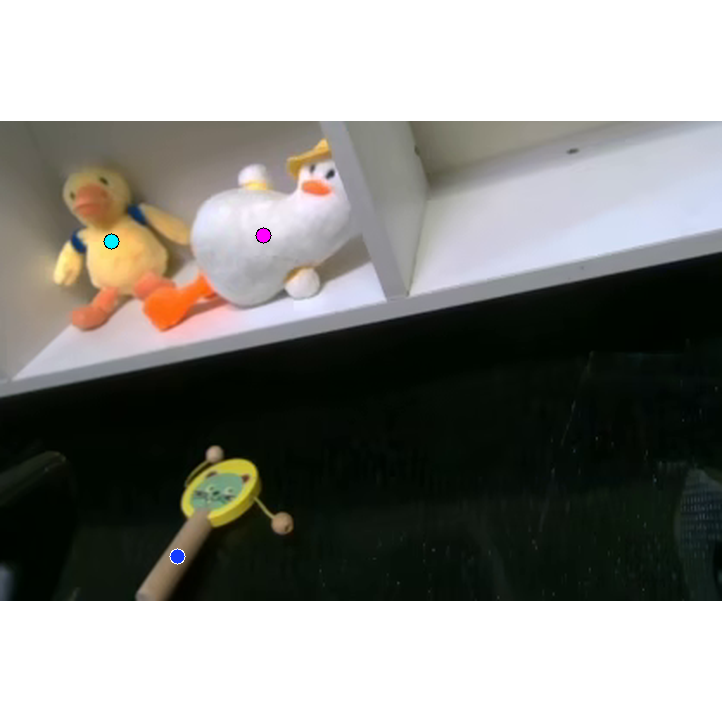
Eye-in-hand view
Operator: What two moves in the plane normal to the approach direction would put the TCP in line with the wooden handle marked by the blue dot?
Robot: 9.7 cm to the left and 20.3 cm down, roughly.
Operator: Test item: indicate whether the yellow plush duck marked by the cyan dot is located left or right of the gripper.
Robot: My answer: left.
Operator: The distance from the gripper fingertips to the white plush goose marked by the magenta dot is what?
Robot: 25.9 cm, roughly.
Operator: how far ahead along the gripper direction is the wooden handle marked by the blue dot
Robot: It's 13.2 cm.
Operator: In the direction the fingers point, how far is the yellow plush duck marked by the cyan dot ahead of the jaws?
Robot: Something like 34.9 cm.
